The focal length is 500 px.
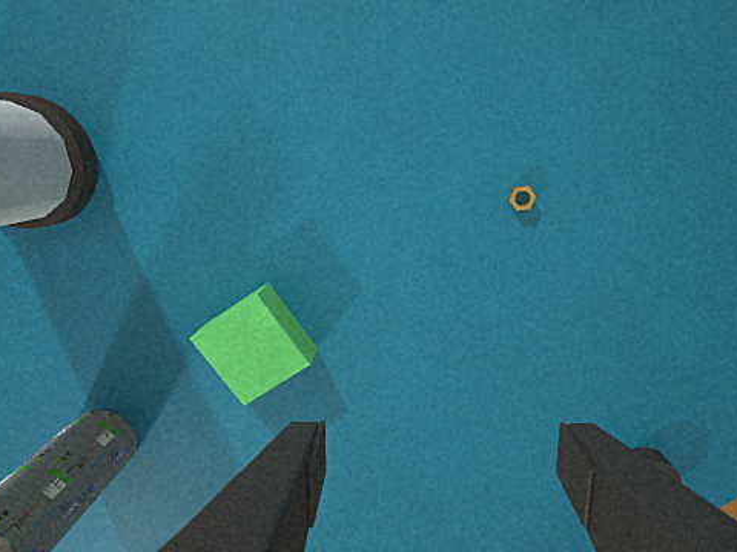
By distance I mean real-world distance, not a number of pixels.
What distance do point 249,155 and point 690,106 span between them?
0.306 metres

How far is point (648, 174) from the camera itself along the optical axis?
1.122 feet

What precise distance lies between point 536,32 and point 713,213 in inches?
7.13

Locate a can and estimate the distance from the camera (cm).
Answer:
(45, 489), 32.5 cm

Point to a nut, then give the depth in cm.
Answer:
(528, 200), 34.7 cm

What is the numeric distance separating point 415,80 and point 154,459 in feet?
1.187

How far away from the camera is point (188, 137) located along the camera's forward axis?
357 mm

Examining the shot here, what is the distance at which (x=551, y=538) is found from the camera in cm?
42.1

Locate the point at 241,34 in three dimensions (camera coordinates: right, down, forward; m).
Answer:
(-0.083, -0.160, 0.338)

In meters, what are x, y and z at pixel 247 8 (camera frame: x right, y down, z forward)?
(-0.078, -0.175, 0.334)

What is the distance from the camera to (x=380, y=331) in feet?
1.260

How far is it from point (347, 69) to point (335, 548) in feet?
1.273

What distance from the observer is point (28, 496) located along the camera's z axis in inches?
12.46

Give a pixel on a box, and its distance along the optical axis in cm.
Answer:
[255,344], 35.8 cm

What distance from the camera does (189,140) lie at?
357 mm

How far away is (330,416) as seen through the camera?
1.327 ft

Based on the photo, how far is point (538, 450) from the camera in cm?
40.1
